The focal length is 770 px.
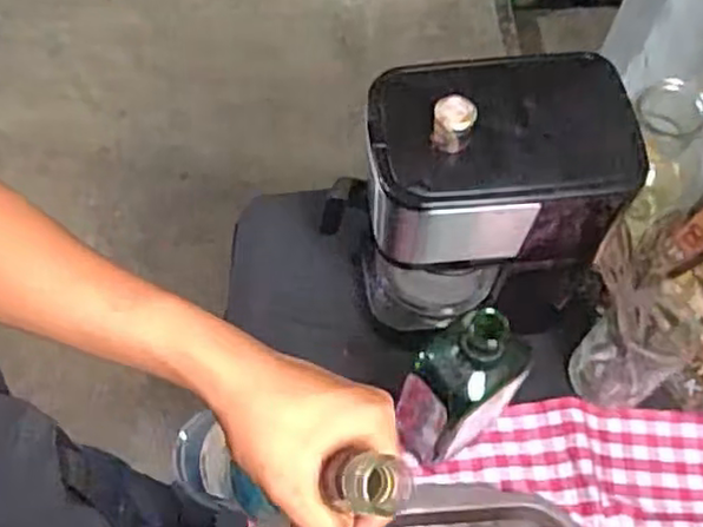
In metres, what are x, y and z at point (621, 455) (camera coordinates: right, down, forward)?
(0.253, 0.182, 0.748)

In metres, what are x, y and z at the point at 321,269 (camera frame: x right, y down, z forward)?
(-0.034, 0.007, 0.838)

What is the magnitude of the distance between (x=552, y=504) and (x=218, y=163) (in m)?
1.275

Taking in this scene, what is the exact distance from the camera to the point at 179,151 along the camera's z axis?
1.808 meters

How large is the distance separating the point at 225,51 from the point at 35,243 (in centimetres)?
166.5

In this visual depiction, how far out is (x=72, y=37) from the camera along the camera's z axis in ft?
6.316

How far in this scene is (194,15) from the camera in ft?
6.500

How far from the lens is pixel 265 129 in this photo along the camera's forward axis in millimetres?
1862

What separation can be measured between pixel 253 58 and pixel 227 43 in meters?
0.082

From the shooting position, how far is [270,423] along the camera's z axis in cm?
37.7

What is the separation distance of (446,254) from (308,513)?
0.304 metres

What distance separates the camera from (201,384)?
0.388 m

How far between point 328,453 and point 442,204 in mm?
254

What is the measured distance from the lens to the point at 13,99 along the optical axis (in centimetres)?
189.3

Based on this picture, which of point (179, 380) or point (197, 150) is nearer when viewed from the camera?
point (179, 380)

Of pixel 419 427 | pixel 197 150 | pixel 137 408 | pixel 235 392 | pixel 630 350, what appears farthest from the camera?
pixel 197 150

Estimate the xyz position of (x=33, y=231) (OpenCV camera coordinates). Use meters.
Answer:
(-0.170, -0.017, 0.399)

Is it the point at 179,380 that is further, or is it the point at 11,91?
the point at 11,91

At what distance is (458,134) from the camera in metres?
0.574

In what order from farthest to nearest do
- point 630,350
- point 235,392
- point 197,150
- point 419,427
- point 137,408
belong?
point 197,150
point 137,408
point 419,427
point 630,350
point 235,392

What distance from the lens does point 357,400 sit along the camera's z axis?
1.270 ft

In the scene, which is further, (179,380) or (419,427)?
(419,427)

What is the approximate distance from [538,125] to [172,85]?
144.5cm
